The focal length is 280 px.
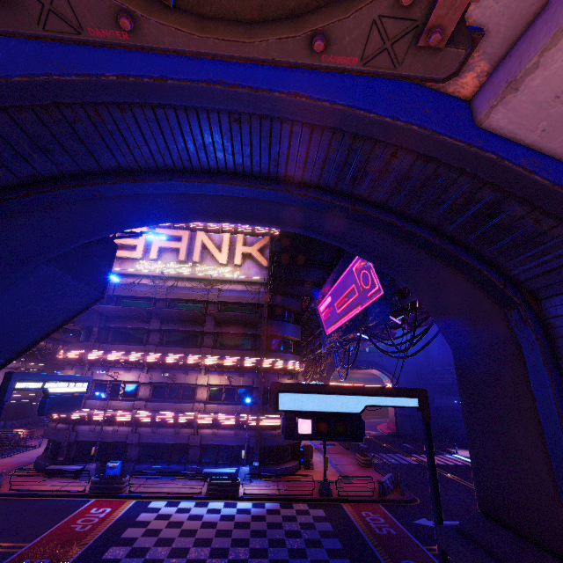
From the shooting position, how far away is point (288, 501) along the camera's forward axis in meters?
19.0

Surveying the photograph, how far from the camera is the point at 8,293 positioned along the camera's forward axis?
30.3 ft

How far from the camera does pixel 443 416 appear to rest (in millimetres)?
43875

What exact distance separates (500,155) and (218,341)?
25.8 m

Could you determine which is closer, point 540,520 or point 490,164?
point 490,164

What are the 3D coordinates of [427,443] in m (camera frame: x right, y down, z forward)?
(4.67, 5.21, 9.03)

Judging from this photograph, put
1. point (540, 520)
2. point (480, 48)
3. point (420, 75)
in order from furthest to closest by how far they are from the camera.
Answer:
point (540, 520)
point (480, 48)
point (420, 75)

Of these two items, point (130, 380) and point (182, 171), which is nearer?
point (182, 171)

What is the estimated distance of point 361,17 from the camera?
9.43 ft

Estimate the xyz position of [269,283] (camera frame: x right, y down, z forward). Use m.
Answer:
(-0.94, 0.17, 22.31)

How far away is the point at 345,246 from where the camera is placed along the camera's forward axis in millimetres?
8867

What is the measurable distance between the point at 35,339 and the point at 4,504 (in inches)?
542

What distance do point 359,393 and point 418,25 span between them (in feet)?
29.9

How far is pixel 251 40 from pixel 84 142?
381cm

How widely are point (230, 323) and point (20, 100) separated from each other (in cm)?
2363

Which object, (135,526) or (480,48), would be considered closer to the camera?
(480,48)

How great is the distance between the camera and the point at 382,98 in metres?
4.18

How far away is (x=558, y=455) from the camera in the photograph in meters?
4.87

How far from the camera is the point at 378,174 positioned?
536 centimetres

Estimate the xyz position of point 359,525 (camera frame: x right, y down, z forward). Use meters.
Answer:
(4.46, 14.00, 16.14)

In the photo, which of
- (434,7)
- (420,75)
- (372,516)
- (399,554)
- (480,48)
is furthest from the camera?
(372,516)

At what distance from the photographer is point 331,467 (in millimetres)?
26906

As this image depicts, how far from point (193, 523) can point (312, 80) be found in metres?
20.7
